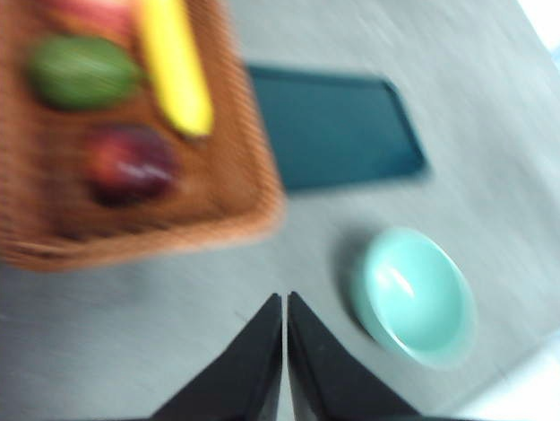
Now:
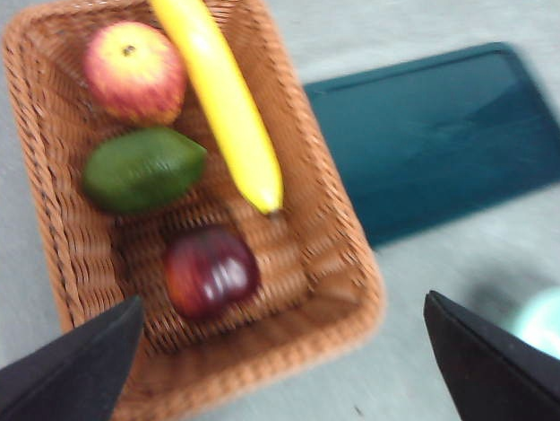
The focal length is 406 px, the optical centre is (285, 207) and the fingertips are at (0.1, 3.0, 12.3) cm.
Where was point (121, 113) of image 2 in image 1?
[69, 18]
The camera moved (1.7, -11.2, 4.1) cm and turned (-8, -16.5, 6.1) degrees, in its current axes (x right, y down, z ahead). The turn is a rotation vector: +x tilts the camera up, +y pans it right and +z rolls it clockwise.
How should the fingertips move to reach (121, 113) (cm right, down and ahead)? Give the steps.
In image 1: (69, 18)
Lens distortion: small
Corrected for the turn = (69, 18) rotated by (8, 16.5, -6.1) degrees = (173, -12)
Parallax in y = -12 - 113 = -125 px
Pixels from centre = -12 - 207 = -219 px
Depth = (focal length * move down - pixels from centre * move ahead) / parallax = (406 * (-11.2) - (-219) * 4.1) / (-125) = (-4547.2 - (-897.9)) / (-125) = -3649.3 / (-125) = 29.2 cm
Right of the camera = (x - centre x) * depth / focal length = (121 - 285) * 29.2 / 406 = -11.8 cm
Down from the camera = (y - centre y) * depth / focal length = (113 - 207) * 29.2 / 406 = -6.8 cm
Offset = (right, down, depth) - fingertips = (-11.8, -6.8, 29.2) - (0.1, 3.0, 12.3) = (-11.9, -9.8, 16.9) cm
Would closing now pinch that exact spot? no
